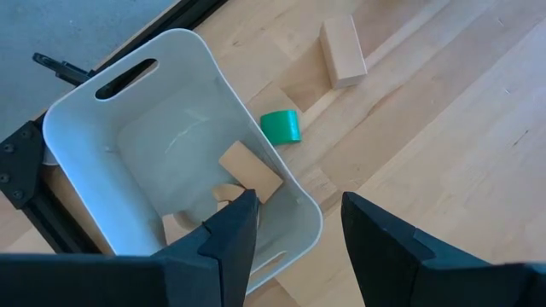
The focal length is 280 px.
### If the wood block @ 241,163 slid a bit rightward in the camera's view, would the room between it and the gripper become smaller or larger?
smaller

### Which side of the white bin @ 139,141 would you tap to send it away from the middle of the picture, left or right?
right

